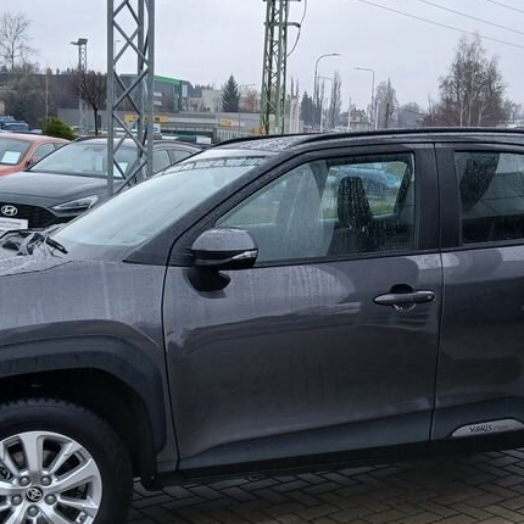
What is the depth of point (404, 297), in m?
3.39
